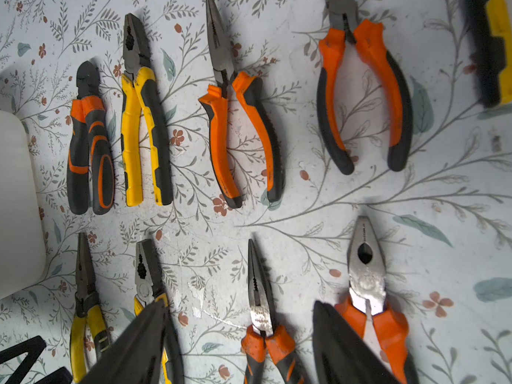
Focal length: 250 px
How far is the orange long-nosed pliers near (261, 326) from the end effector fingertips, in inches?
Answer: 4.8 in
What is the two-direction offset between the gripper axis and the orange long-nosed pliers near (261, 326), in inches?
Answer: right: 0.6 in and down: 4.0 in
